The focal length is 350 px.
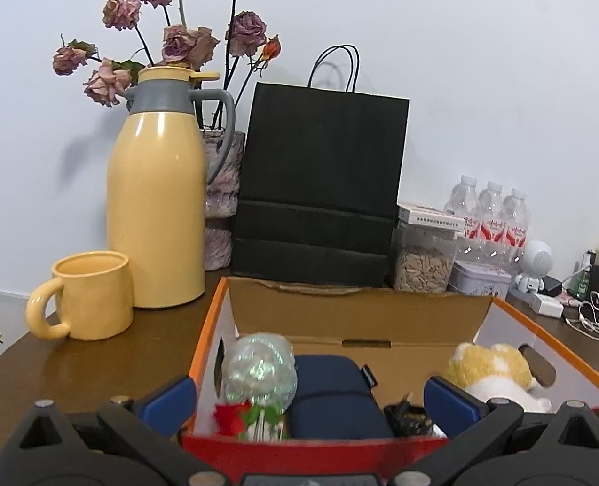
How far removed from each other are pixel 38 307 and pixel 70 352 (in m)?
0.061

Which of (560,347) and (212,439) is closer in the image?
(212,439)

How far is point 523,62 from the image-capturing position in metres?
0.587

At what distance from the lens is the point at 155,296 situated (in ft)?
1.355

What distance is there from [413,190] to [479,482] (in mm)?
658

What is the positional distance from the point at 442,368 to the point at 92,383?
357mm

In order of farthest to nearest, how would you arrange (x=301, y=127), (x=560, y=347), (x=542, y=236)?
(x=542, y=236) > (x=301, y=127) > (x=560, y=347)

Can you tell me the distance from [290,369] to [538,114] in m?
0.761

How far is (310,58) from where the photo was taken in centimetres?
61.2

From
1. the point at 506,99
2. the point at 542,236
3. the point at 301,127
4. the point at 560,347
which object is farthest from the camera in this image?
the point at 542,236

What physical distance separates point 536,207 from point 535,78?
306 mm

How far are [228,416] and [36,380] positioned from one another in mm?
212

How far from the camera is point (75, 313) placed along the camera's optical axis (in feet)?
1.024

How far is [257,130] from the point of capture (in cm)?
54.4

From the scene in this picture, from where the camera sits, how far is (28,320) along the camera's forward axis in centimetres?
26.4

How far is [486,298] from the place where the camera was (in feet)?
1.268

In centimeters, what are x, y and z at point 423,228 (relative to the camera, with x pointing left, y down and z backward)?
(-19.6, -2.6, -53.4)

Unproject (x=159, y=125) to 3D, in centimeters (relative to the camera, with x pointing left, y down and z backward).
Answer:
(17.1, -15.0, -39.3)

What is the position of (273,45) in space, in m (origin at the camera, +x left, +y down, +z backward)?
(0.035, -0.263, -0.407)

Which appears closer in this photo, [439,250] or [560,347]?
[560,347]

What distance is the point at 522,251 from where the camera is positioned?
0.627m

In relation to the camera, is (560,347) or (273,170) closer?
(560,347)

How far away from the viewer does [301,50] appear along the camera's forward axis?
60.9cm
